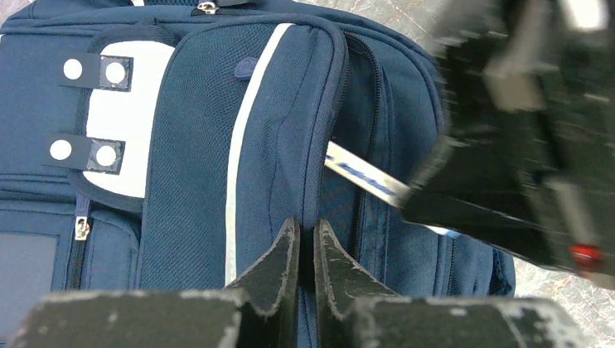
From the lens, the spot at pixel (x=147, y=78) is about 27 cm away.
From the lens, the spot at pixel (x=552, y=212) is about 10 cm away.
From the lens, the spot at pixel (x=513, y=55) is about 7 cm away.
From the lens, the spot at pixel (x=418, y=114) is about 21 cm away.
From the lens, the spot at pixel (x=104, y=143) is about 26 cm away.
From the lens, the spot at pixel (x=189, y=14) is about 28 cm away.
